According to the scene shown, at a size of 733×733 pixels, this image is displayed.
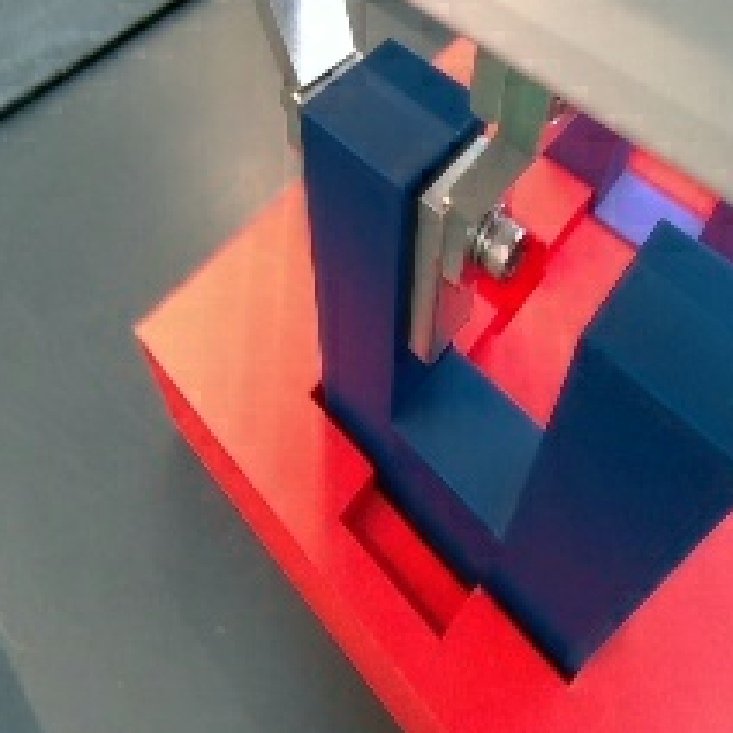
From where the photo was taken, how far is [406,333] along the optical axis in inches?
5.61

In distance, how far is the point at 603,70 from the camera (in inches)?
2.70

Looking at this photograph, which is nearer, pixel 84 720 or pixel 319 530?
pixel 319 530

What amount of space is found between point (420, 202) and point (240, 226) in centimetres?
19.9

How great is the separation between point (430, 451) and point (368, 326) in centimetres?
3.5

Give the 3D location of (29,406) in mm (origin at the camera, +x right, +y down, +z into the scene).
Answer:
(-156, 14, 245)

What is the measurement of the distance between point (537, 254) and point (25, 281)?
0.831 feet

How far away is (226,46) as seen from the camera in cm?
36.7

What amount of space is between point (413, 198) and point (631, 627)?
0.363 feet

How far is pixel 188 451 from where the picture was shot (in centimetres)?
23.5

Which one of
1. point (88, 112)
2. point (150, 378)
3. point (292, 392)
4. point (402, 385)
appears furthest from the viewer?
point (88, 112)

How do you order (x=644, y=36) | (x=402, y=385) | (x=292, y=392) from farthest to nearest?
1. (x=292, y=392)
2. (x=402, y=385)
3. (x=644, y=36)

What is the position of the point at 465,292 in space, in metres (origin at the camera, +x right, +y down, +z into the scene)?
(0.025, -0.014, 0.139)

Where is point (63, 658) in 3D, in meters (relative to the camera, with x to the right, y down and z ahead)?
(-0.114, 0.083, 0.197)

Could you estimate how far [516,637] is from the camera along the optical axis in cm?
15.0

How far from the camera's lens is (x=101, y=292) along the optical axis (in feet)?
0.900

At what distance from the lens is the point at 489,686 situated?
0.144 meters

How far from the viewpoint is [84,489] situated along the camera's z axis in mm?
227

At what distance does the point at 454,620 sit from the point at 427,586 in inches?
0.64

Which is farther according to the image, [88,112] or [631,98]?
[88,112]

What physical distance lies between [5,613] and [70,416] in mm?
68

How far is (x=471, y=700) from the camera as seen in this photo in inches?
5.62

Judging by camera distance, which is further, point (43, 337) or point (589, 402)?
point (43, 337)
